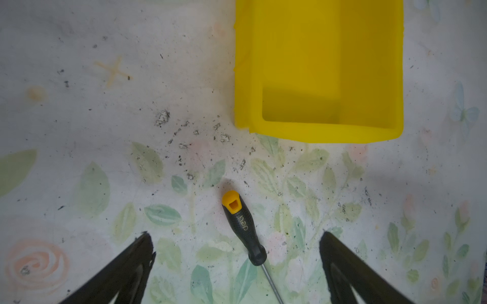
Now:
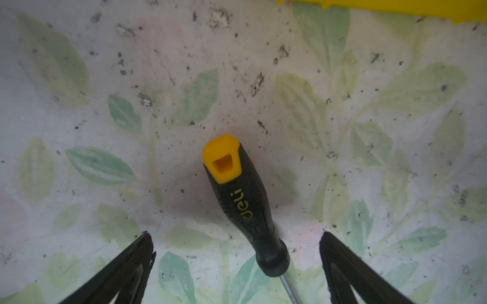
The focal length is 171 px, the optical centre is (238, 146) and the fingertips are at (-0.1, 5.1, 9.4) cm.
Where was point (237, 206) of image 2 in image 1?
[241, 223]
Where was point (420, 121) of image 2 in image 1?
[315, 173]
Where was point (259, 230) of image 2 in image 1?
[252, 237]
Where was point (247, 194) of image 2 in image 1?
[245, 218]
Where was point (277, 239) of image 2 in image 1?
[259, 243]
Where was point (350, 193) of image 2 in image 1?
[291, 213]
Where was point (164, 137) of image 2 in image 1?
[198, 194]
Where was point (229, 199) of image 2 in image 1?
[237, 221]
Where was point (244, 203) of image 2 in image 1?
[244, 222]
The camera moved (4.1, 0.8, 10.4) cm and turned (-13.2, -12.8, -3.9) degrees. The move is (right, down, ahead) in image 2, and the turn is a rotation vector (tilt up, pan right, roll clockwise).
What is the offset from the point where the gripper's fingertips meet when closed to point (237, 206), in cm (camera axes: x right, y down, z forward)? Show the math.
Same point in image 1: (241, 223)
Lens distortion: small
With the camera's turn undone = (241, 223) rotated by (13.2, 12.8, 3.9) degrees = (275, 182)
Parallax in x = 275 - 237 = 38 px
Pixels from centre = 275 - 238 = 37 px
Depth = (focal length × move right - pixels from centre × move ahead) / parallax = (171 × 4.1 - 37 × 10.4) / 38 = (701.1 - 384.8) / 38 = 316.3 / 38 = 8.3 cm
Right of the camera ≈ 0.0 cm
Down from the camera ≈ 2.7 cm
From the fingertips = (right, down, depth) - fingertips = (0.0, 2.7, 8.3) - (-0.1, 5.1, 9.4) = (0.1, -2.4, -1.1) cm
If I closed now, would that point be between the fingertips? no
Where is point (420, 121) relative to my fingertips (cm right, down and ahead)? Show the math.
Same point in image 1: (315, 173)
Lens distortion: small
With the camera's turn undone = (315, 173) rotated by (13.2, 12.8, 3.9) degrees = (364, 141)
Parallax in x = 364 - 420 = -56 px
Pixels from centre = 364 - 238 = 126 px
Depth = (focal length × move right - pixels from centre × move ahead) / parallax = (171 × 4.1 - 126 × 10.4) / (-56) = (701.1 - 1310.4) / (-56) = -609.3 / (-56) = 10.9 cm
Right of the camera = (x - centre x) × depth / focal length = (420 - 238) × 10.9 / 171 = 11.6 cm
Down from the camera = (y - centre y) × depth / focal length = (121 - 146) × 10.9 / 171 = -1.6 cm
From the fingertips = (right, down, depth) - fingertips = (11.6, -1.6, 10.9) - (-0.1, 5.1, 9.4) = (11.7, -6.7, 1.5) cm
If I closed now, would that point be between the fingertips? no
